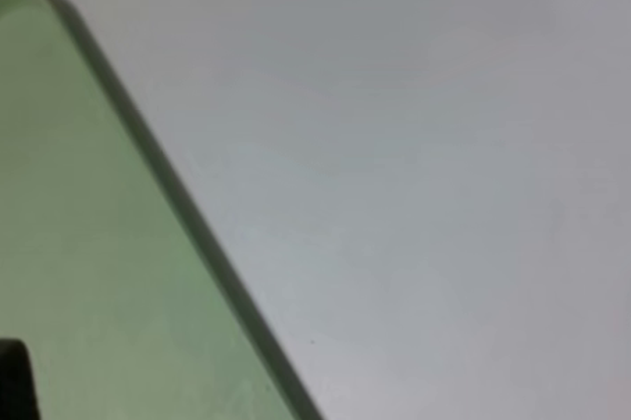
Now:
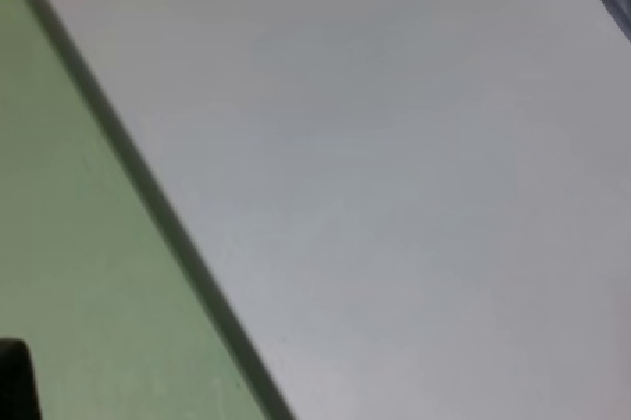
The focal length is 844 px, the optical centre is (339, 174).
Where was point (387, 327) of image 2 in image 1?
[414, 329]
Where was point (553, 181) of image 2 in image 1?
[580, 182]
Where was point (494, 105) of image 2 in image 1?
[519, 106]
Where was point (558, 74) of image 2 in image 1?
[583, 74]
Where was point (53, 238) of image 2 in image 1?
[83, 243]
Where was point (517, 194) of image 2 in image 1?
[544, 195]
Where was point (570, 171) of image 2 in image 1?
[597, 172]
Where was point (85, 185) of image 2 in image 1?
[113, 191]
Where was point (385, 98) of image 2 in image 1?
[410, 100]
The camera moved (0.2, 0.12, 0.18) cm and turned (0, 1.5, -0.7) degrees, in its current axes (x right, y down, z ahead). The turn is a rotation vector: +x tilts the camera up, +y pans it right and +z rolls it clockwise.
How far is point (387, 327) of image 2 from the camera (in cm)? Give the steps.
In image 1: (414, 329)
Lens distortion: small
With the camera's turn undone = (414, 329) rotated by (0, -1.5, 0.7) degrees = (390, 329)
Disparity in x = 390 - 387 = 3 px, too small to triangulate
Depth ~ 38.9 cm
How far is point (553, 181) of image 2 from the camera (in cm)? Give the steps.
In image 1: (580, 182)
Lens distortion: small
With the camera's turn undone = (580, 182) rotated by (0, -1.5, 0.7) degrees = (556, 185)
Disparity in y = 185 - 181 = 4 px, too small to triangulate
Depth ~ 37.8 cm
